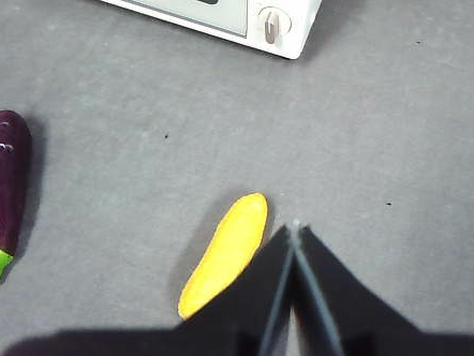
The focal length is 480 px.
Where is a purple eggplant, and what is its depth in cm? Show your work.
Pixel: (4, 139)
Endpoints: (2, 270), (4, 111)
Size in the image = √((4 - 2)² + (270 - 111)²) = 159 px
Physical size ≈ 15.0 cm
Distance = focal length × physical size / size in the image = 480 × 15.0 / 159 = 45.3 cm
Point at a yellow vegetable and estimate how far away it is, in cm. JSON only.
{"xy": [233, 246], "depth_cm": 42.2}
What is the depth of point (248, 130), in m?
0.534
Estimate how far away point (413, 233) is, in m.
0.498
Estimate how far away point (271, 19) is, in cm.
50.4
